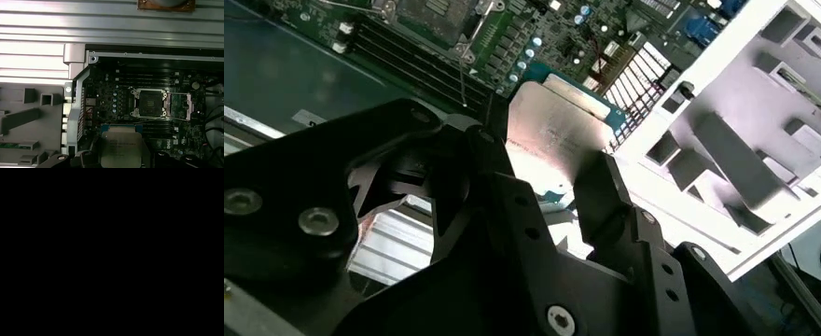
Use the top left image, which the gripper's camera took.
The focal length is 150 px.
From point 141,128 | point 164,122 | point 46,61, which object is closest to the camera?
point 141,128

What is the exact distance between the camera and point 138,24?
15.86 inches

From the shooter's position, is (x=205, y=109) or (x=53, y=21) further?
(x=53, y=21)

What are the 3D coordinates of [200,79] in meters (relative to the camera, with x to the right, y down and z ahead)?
(0.229, -0.011, 0.376)

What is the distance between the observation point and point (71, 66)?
0.23 metres

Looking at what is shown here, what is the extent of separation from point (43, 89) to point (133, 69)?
24.3 centimetres

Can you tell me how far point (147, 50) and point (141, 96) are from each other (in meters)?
0.17

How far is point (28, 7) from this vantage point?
1.329 ft

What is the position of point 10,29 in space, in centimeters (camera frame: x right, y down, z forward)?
(-28.0, -15.2, 40.4)

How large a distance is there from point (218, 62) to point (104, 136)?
0.22m

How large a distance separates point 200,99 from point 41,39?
45.5 cm

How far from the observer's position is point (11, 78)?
15.68 inches

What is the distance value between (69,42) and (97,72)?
11.8 centimetres

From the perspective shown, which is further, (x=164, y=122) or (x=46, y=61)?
(x=46, y=61)

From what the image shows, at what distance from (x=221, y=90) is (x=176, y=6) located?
0.852 feet

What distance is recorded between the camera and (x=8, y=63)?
40.0 cm

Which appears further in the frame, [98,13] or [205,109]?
[98,13]

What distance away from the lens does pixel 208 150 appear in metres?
0.37

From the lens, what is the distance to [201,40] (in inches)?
15.73

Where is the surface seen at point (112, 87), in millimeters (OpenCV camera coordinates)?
(3, 10, 375)

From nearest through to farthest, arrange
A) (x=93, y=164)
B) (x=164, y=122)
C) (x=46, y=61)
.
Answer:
(x=93, y=164)
(x=164, y=122)
(x=46, y=61)

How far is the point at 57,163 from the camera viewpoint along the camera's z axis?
9.5 centimetres

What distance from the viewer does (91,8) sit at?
1.325ft
